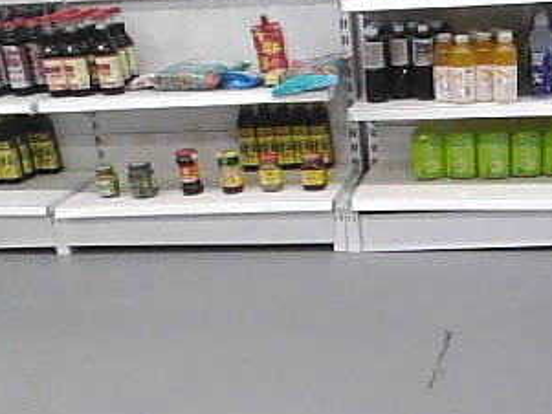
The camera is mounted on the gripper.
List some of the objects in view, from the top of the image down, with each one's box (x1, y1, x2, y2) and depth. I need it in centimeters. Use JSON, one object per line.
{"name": "pale yellow bottle", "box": [473, 31, 495, 103], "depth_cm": 252.5}
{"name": "green bottle", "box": [510, 121, 543, 178], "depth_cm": 271.9}
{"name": "green bottle", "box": [413, 123, 446, 181], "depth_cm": 276.5}
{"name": "small glass jar", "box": [218, 150, 244, 194], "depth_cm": 280.9}
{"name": "small glass jar", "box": [128, 161, 158, 200], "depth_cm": 282.8}
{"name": "small glass jar", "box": [95, 163, 121, 198], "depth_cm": 288.1}

